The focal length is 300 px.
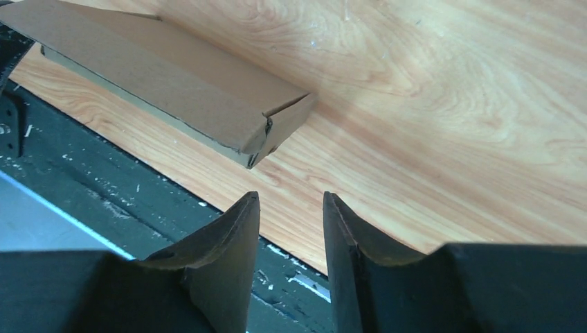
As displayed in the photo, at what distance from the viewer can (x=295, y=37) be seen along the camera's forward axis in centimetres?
19.1

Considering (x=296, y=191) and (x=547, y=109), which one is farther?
(x=296, y=191)

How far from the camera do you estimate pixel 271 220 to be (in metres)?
0.253

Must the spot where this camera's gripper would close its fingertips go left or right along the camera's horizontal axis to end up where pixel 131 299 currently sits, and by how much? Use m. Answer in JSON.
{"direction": "left", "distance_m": 0.016}

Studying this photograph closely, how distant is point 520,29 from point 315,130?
0.127m

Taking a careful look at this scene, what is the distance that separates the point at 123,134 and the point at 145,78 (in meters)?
0.172

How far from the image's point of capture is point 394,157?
201 millimetres

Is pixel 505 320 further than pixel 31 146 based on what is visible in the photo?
No

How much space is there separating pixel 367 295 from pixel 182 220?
0.255m

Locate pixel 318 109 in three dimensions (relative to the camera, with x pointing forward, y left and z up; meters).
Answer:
(0.205, -0.019, 0.038)

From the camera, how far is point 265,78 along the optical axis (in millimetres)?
191

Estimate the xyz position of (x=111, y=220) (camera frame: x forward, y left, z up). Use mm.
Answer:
(310, 188, -58)

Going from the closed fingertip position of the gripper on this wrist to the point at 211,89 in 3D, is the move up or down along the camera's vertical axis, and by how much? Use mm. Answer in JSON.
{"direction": "up", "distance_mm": 51}

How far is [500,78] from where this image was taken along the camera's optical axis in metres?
0.166

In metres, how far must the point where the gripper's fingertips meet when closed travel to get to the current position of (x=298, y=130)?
0.079

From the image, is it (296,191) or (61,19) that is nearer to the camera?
(61,19)

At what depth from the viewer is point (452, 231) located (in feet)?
0.682

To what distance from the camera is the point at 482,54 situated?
164 mm

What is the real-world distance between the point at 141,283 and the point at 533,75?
0.205 m

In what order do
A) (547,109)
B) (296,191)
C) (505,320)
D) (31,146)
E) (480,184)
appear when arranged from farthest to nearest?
(31,146) > (296,191) > (480,184) > (547,109) > (505,320)

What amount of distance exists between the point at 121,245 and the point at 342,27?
1.019 feet

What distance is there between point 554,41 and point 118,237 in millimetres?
389

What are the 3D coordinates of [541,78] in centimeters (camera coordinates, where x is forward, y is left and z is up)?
(16.0, -13.7, 4.7)

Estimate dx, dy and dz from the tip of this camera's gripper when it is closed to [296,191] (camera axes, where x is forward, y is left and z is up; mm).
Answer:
(86, -11, -3)

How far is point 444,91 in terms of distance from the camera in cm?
17.7

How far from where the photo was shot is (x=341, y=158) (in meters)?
0.213

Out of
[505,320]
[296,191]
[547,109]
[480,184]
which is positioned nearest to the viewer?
[505,320]
